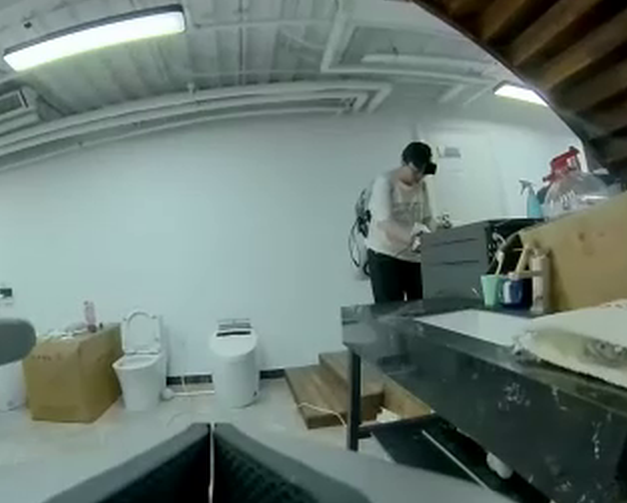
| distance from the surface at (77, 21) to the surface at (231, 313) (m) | 2.67 |
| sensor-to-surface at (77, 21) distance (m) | 1.38 |
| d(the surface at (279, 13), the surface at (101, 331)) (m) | 2.91 |
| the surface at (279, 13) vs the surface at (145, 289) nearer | surface at (279, 13) |
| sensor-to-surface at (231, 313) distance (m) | 2.64 |
